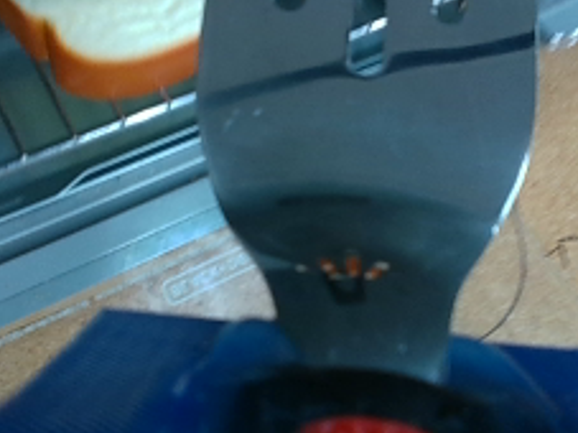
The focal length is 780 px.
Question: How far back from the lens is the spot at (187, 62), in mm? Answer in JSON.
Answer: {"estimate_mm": 278}

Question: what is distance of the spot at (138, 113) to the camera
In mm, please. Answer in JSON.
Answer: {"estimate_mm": 282}

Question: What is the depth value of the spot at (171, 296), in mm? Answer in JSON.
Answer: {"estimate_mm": 331}

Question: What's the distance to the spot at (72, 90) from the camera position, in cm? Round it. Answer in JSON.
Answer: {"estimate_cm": 28}

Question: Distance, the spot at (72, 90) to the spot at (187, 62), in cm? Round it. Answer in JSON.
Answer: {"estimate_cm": 4}

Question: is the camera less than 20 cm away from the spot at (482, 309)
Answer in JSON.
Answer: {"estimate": false}

